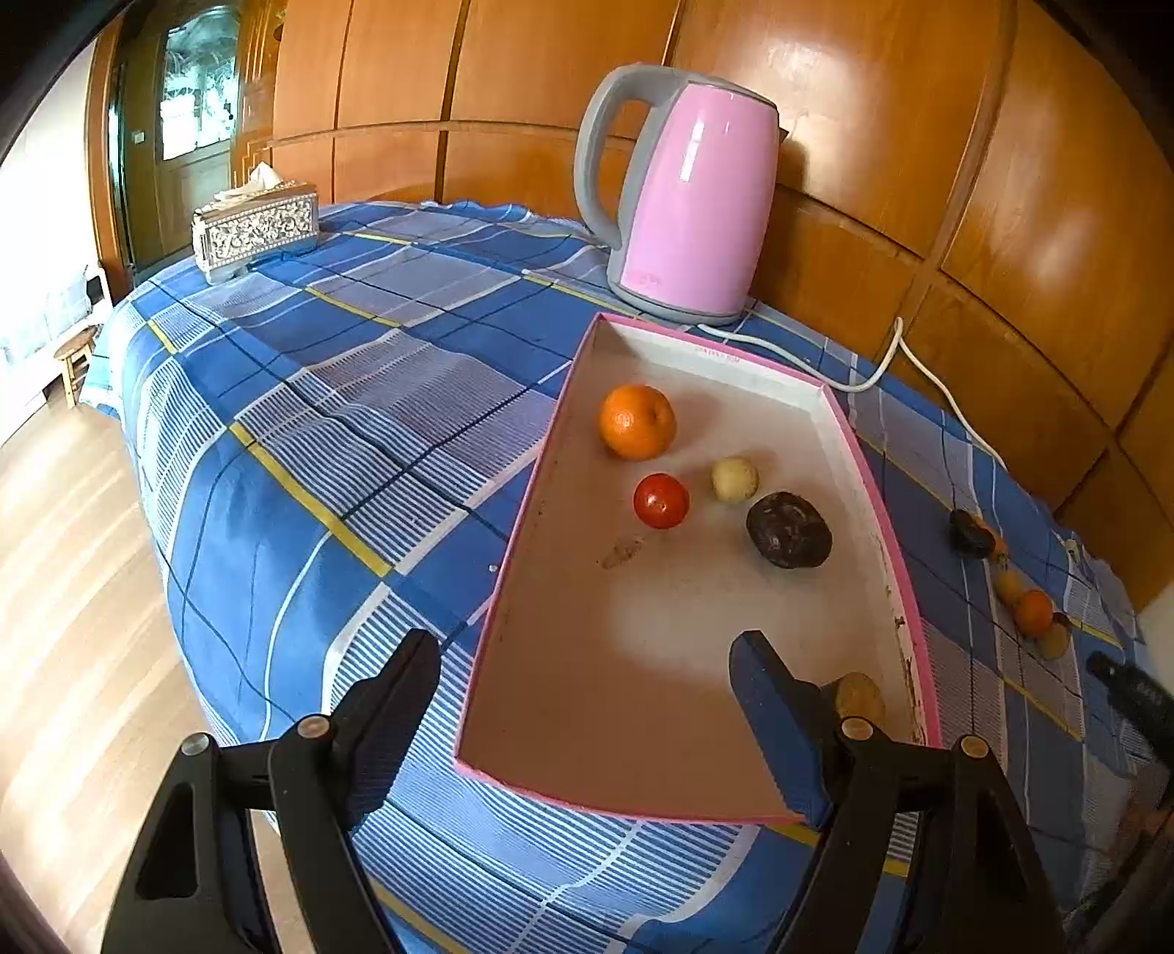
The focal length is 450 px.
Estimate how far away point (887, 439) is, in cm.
34.0
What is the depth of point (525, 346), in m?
0.314
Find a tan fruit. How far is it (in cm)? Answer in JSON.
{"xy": [861, 698], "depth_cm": 13.9}
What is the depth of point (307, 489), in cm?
19.3
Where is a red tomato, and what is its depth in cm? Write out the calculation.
Location: (661, 501)
Opposite edges: (640, 481), (681, 522)
Apparent size = sqrt((681 - 640)**2 + (522 - 481)**2) = 58 px
Physical size ~ 2.6 cm
Depth = focal length * physical size / apparent size = 450 * 2.6 / 58 = 20.2 cm
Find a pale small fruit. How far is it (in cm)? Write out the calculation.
Location: (734, 479)
Opposite edges: (735, 457), (735, 502)
Apparent size = 502 - 457 = 45 px
Physical size ~ 2.3 cm
Depth = focal length * physical size / apparent size = 450 * 2.3 / 45 = 23.0 cm
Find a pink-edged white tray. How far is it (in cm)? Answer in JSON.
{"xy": [892, 551], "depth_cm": 19.8}
